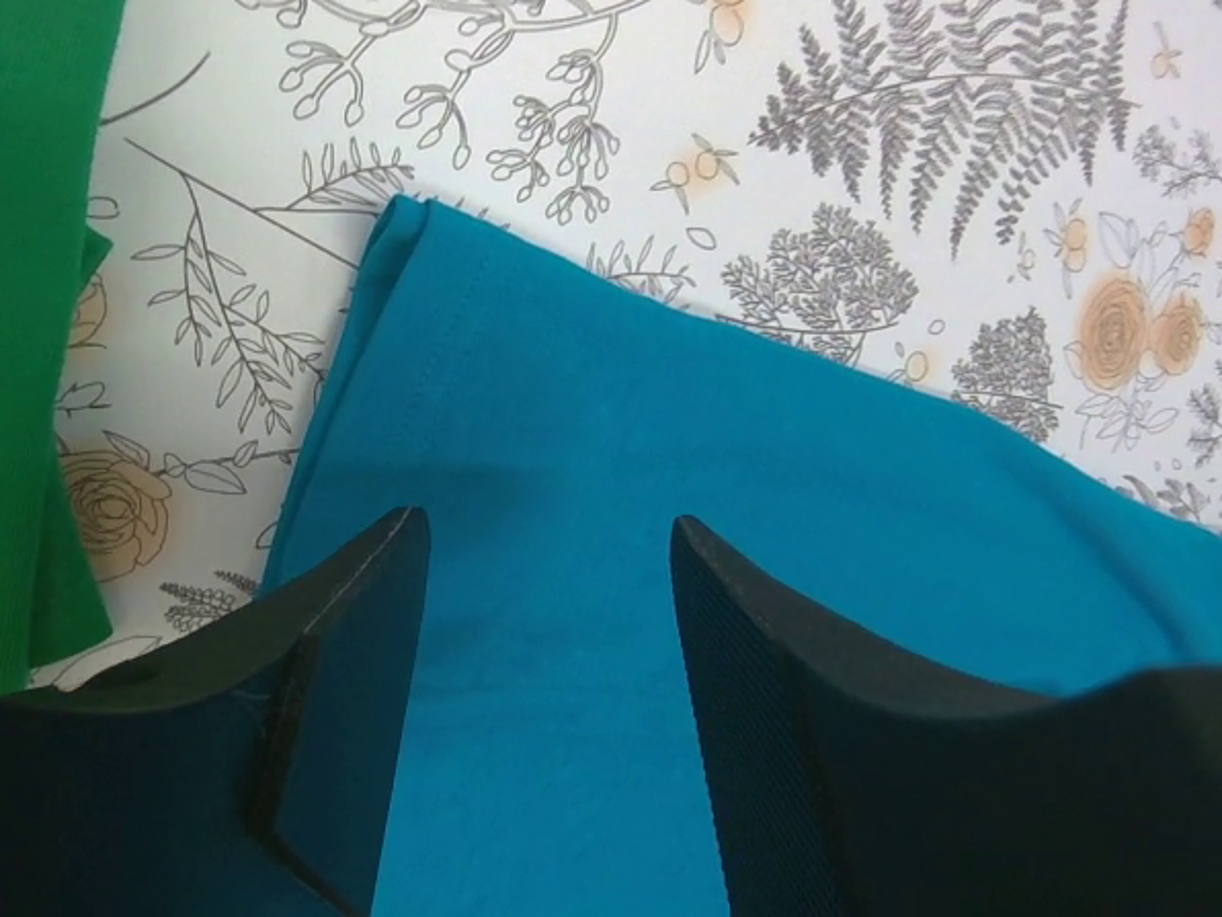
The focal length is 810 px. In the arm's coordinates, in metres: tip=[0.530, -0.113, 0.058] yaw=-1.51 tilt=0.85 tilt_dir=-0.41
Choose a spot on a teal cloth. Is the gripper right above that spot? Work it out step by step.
Teal cloth: pixel (554, 413)
Spot straight below the gripper: (471, 492)
Error right in the image ≈ 0.020 m
Error up in the image ≈ 0.017 m
Image right, in the arm's axes = (cos(yaw), sin(yaw)) = (cos(-1.51), sin(-1.51)) = (0.061, -0.998)
Image up, in the arm's axes = (-sin(yaw), cos(yaw)) = (0.998, 0.061)
Move = error right * image right + error up * image up = 0.020 * (0.061, -0.998) + 0.017 * (0.998, 0.061) = (0.018, -0.019) m
New position = tip + move = (0.530, -0.113) + (0.018, -0.019) = (0.548, -0.132) m
Length of the move = sqrt(0.018^2 + (-0.019)^2) = 0.026 m
Lined up (within 0.02 m)? 0.026 >= 0.02, so no
